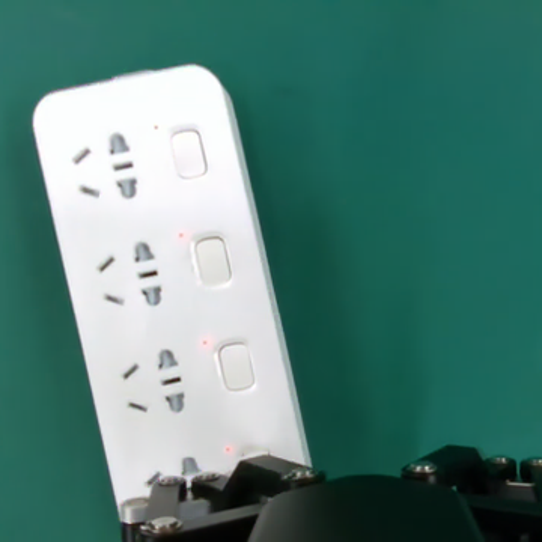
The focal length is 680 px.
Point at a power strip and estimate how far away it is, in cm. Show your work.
Position in the image: (139, 142)
Edges: (73, 301), (265, 258)
Size in pixels = √((265 − 73)² + (301 − 258)²) = 197 px
Real size ≈ 7.4 cm
Depth = focal length × real size ÷ size in pixels = 680 × 7.4 ÷ 197 = 25.5 cm
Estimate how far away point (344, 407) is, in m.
0.291
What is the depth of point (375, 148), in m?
0.291
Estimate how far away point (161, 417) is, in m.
0.261
